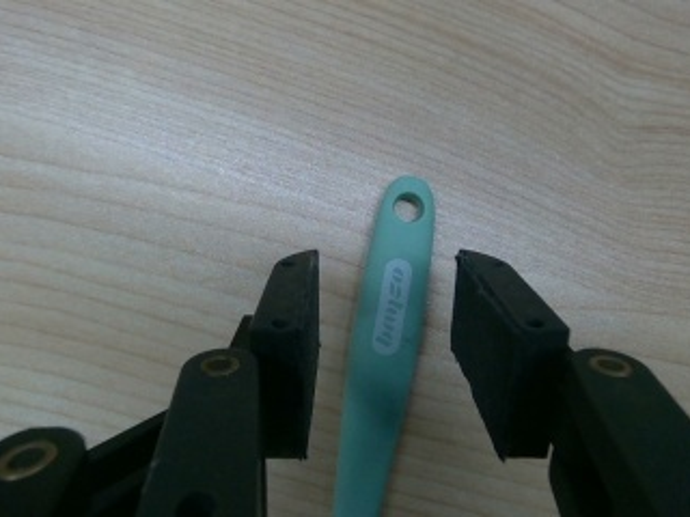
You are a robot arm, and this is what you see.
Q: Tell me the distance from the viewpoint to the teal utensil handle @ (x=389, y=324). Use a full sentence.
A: In this image, the depth of the teal utensil handle @ (x=389, y=324) is roughly 12 cm.
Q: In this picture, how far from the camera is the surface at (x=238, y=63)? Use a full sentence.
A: The depth of the surface at (x=238, y=63) is 13 cm.
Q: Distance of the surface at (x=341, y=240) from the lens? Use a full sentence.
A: The surface at (x=341, y=240) has a depth from the camera of 13 cm.
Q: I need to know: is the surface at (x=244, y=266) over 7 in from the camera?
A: no
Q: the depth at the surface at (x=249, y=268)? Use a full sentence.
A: The surface at (x=249, y=268) sits 13 cm from the camera.
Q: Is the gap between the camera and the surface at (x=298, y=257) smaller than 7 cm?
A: no
